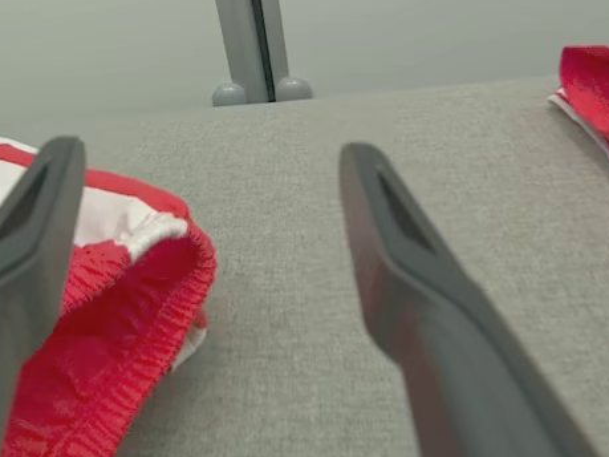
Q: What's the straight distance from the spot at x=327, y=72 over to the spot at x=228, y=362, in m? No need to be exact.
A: 0.51 m
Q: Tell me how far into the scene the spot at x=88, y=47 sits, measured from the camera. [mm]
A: 684 mm
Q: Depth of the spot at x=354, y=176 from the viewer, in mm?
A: 100 mm
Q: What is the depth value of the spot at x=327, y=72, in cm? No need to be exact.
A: 70 cm
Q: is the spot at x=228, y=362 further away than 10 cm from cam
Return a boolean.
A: True
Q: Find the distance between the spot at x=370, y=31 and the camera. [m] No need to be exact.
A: 0.66 m
